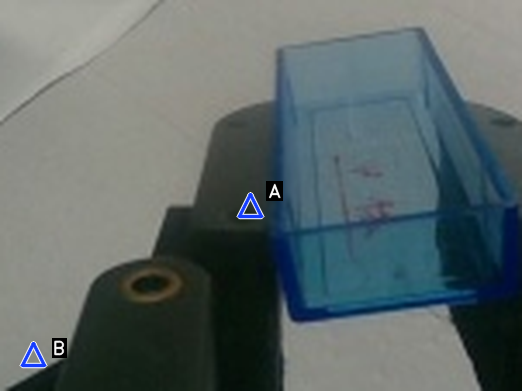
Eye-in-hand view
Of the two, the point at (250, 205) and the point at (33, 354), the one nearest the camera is the point at (250, 205).
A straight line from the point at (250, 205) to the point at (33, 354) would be 5.7 in long.
